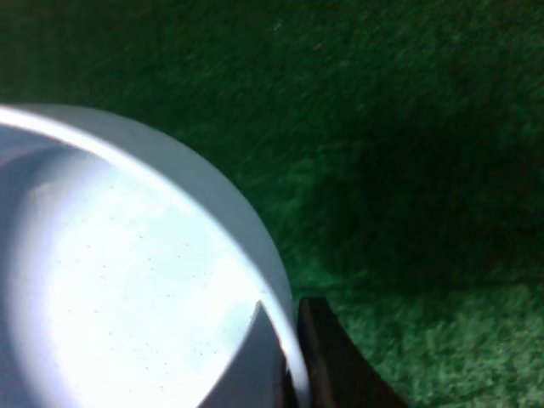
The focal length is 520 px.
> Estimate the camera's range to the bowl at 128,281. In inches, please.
5.8 in.
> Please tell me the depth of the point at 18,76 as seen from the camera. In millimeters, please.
299 mm.
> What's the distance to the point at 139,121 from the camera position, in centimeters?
30.3 cm.
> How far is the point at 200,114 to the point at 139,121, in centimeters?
3.6 cm.
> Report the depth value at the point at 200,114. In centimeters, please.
30.0 cm.
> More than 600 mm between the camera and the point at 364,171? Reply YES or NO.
NO.
